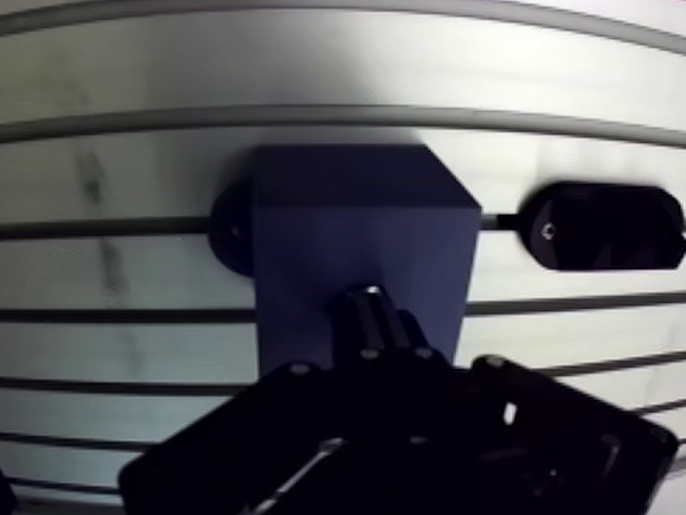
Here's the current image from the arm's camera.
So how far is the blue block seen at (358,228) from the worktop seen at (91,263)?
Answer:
Going straight from the blue block seen at (358,228) to the worktop seen at (91,263) covers 144 mm.
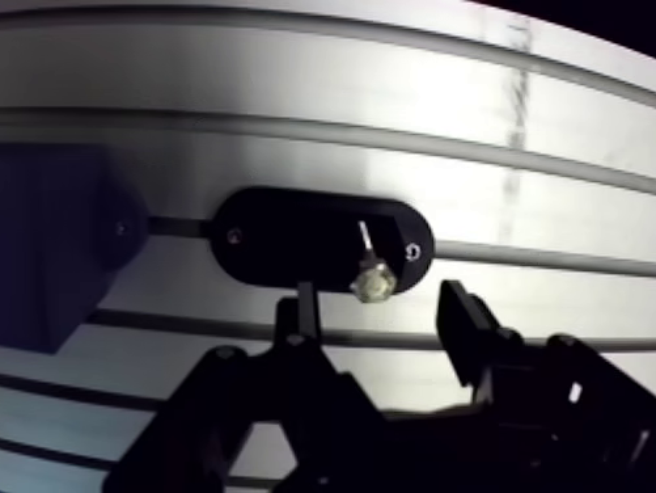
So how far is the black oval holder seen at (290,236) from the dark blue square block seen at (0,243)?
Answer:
Going straight from the black oval holder seen at (290,236) to the dark blue square block seen at (0,243) covers 123 mm.
